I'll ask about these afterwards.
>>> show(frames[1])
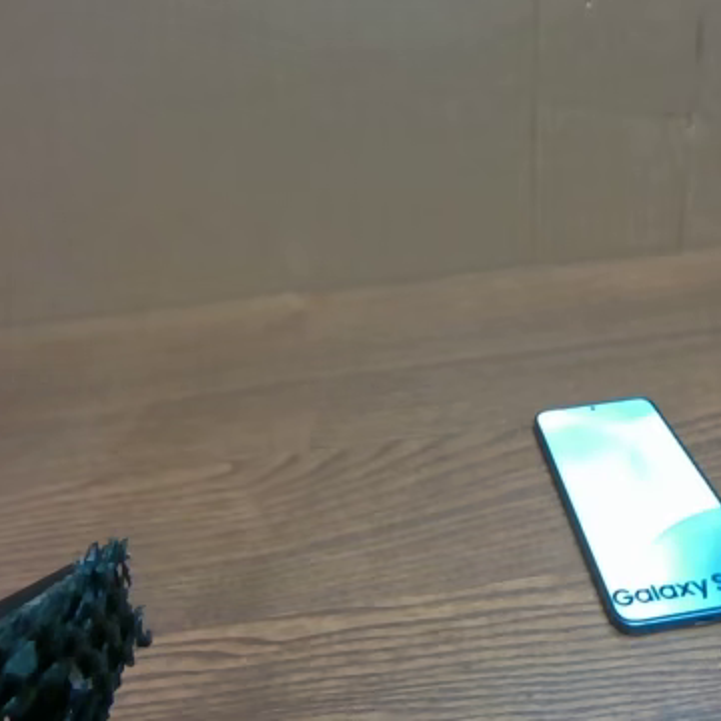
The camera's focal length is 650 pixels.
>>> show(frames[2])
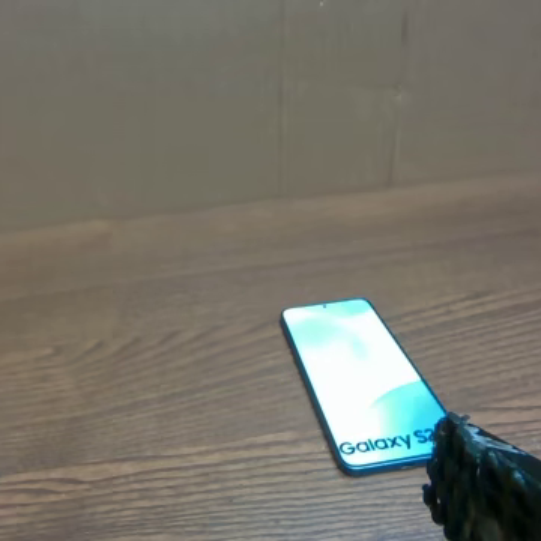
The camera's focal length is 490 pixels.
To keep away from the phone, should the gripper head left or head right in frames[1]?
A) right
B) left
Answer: B
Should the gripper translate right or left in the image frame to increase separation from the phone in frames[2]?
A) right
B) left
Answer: B
